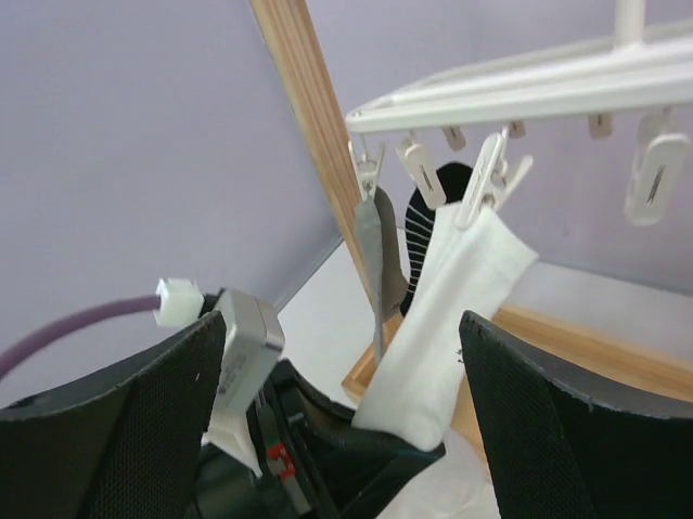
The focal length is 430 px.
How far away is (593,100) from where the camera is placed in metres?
0.19

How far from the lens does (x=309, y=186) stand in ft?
3.04

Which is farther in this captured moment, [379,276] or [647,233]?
[647,233]

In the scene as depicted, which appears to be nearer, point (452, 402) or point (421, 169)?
point (452, 402)

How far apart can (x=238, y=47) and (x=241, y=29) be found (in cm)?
2.9

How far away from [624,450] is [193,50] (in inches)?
29.72

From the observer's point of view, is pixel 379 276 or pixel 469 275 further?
pixel 379 276

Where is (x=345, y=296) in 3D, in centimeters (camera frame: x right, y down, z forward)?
(-0.2, 7.2, 82.7)

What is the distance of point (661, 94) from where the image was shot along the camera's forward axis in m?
0.17

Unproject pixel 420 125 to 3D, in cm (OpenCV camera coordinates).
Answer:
(4.5, -8.2, 25.8)

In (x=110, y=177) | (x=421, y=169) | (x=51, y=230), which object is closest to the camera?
(x=421, y=169)

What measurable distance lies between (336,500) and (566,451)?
18.1cm

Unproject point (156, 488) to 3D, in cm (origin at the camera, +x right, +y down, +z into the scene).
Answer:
(-4.3, 5.2, 9.4)

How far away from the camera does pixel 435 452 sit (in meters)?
0.25

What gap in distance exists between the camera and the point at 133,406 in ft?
0.28

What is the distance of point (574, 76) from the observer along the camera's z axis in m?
0.22

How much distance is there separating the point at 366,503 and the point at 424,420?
59 mm

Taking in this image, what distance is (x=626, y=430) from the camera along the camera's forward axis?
60 mm

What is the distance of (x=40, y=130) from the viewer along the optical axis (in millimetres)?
536

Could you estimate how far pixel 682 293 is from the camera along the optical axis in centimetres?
62.8

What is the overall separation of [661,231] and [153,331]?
2.642 ft

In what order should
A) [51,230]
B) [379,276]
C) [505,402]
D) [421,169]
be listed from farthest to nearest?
[51,230] → [379,276] → [421,169] → [505,402]

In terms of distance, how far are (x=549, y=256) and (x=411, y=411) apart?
0.62 meters
